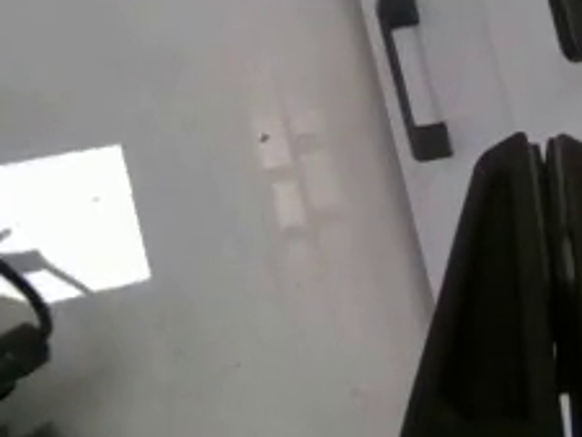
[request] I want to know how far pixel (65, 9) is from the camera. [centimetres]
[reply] 65.8 cm
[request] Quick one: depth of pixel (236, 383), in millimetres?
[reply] 647 mm
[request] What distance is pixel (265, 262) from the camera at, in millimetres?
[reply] 647 mm
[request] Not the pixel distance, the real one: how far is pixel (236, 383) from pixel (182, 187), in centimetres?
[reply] 15.0 cm
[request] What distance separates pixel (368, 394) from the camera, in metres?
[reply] 0.639 m
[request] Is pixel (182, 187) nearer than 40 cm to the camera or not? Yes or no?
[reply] no
